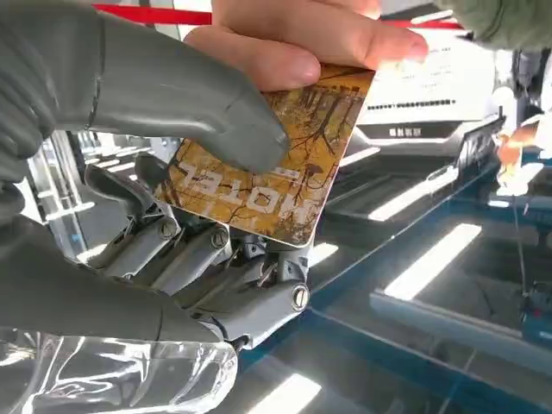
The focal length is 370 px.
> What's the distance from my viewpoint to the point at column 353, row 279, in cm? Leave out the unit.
287.2
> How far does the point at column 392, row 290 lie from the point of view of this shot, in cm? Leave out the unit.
265.3
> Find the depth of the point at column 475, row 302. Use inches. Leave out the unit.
110.4
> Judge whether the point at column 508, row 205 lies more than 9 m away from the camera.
no
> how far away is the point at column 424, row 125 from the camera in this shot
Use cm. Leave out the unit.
623.8
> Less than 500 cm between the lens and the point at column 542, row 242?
yes
